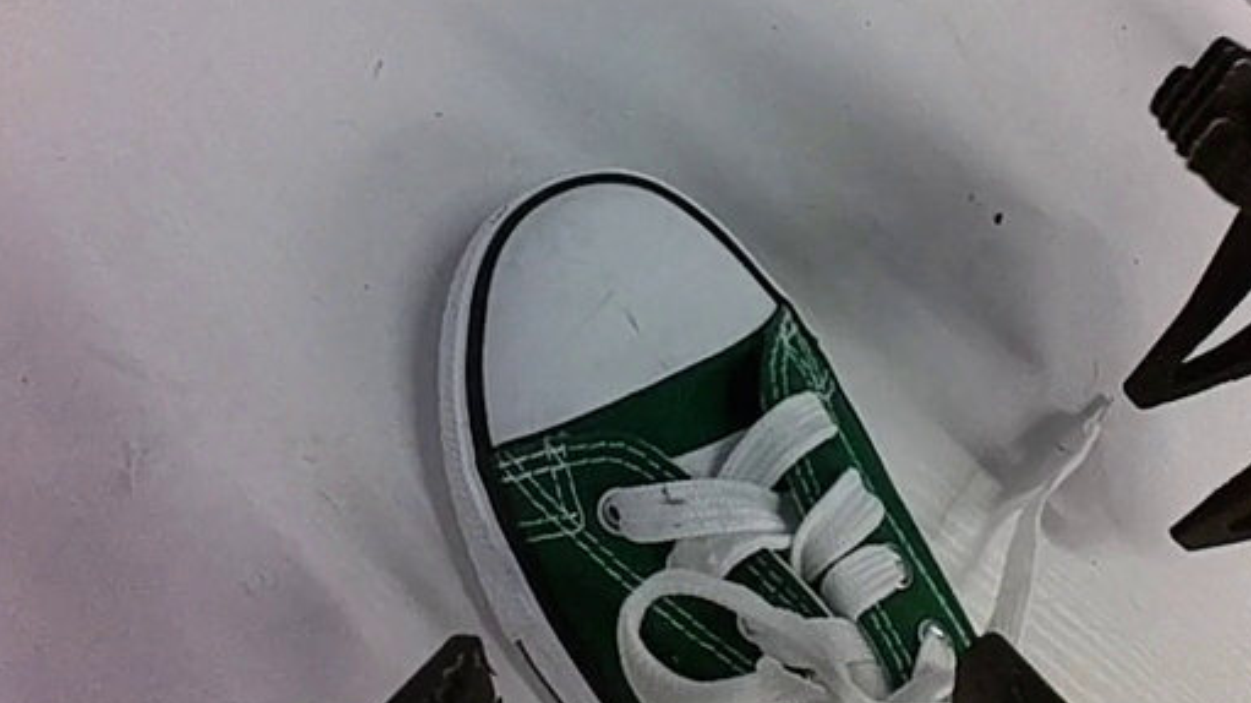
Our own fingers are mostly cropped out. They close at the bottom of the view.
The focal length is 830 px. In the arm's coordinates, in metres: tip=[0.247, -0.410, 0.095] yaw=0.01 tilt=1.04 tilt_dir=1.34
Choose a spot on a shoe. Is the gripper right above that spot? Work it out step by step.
Shoe: at (711, 576)
Spot straight below the gripper: (608, 681)
Offset right in the picture ≈ 0.012 m
Offset up in the picture ≈ 0.019 m
Picture right, in the arm's axes = (cos(yaw), sin(yaw)) = (cos(0.01), sin(0.01)) = (1.000, 0.010)
Picture up, in the arm's axes = (-sin(yaw), cos(yaw)) = (-0.010, 1.000)
Move = offset right * picture right + offset up * picture up = 0.012 * (1.000, 0.010) + 0.019 * (-0.010, 1.000) = (0.012, 0.019) m
Target = tip + move = (0.247, -0.410) + (0.012, 0.019) = (0.259, -0.391) m
Length of the move = sqrt(0.012^2 + 0.019^2) = 0.022 m
Lined up (within 0.02 m)? 0.022 >= 0.02, so no
